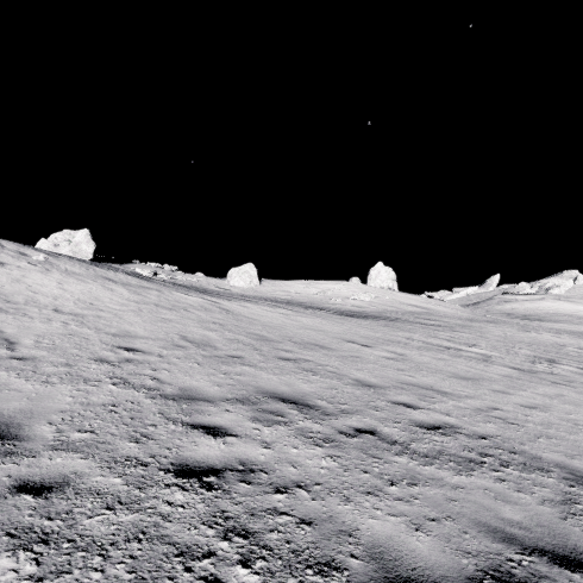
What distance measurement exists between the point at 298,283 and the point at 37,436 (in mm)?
36089

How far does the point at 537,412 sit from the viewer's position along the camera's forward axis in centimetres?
856

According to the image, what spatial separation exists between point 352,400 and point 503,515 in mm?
3474

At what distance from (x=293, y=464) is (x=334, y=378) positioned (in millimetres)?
4268

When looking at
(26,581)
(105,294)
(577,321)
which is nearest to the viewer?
(26,581)

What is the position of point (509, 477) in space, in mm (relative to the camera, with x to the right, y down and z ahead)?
(2839, 2416, 4934)

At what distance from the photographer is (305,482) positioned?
412 cm

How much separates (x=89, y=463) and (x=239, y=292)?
29.3 m

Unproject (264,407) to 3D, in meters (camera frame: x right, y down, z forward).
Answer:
(-0.41, 1.86, 6.18)

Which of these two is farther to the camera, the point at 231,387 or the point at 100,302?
the point at 100,302

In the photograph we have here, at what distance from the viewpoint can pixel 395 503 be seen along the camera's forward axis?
3922mm

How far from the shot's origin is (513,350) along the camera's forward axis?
59.9ft

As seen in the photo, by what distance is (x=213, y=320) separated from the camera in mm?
13566

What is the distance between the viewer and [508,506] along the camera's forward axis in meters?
4.17

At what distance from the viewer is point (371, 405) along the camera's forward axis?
7165 mm

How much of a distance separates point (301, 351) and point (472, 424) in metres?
5.14

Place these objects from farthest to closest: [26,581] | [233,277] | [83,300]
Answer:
[233,277] → [83,300] → [26,581]

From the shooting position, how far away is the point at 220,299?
20.1 meters

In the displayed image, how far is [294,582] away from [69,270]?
17046 millimetres

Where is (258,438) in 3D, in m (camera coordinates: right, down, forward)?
(-0.41, 1.90, 5.03)

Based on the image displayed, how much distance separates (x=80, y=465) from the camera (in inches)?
150

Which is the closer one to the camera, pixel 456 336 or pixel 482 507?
pixel 482 507

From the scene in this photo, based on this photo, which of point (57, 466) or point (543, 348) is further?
point (543, 348)
